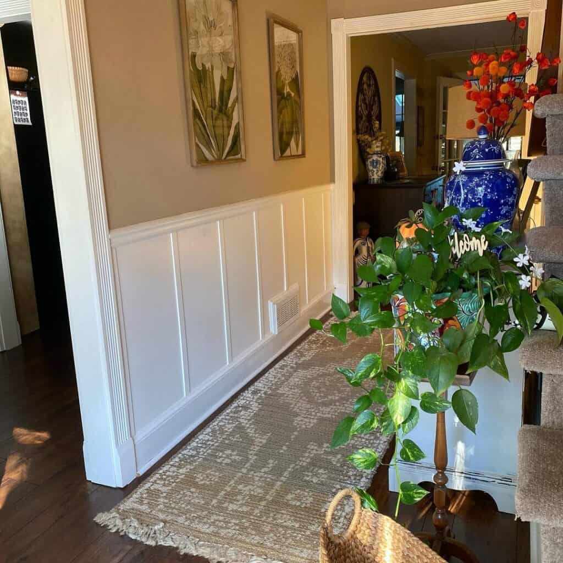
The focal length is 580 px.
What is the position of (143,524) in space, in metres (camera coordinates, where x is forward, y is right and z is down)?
(1.98, -0.48, 0.84)

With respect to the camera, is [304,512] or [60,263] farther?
[60,263]

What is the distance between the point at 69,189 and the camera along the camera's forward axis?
2.02 metres

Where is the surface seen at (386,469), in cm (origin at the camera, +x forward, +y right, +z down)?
(230, 42, 75)

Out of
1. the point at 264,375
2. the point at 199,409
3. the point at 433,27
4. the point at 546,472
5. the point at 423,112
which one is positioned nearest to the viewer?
the point at 546,472

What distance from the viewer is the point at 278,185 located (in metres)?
3.57

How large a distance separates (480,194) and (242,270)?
151 cm

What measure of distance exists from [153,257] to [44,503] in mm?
1019

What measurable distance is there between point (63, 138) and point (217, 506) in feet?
4.61

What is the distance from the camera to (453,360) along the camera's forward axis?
117 centimetres

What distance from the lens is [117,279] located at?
85.7 inches

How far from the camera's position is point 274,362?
11.4ft

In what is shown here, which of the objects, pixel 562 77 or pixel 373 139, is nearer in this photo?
pixel 562 77

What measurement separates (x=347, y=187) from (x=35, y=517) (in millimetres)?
3208

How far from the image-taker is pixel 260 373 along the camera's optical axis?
3316 millimetres

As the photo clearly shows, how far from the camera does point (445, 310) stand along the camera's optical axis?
124cm

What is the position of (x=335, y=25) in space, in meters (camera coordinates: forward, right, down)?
(4.16, 0.39, -1.85)

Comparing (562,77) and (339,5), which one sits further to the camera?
(339,5)

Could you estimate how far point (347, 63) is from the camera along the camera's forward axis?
167 inches

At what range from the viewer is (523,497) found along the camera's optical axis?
3.59 ft

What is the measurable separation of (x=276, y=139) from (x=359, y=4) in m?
1.39

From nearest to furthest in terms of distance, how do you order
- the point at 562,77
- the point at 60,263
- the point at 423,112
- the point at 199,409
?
the point at 562,77 < the point at 199,409 < the point at 60,263 < the point at 423,112

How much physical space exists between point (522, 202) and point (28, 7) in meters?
3.54
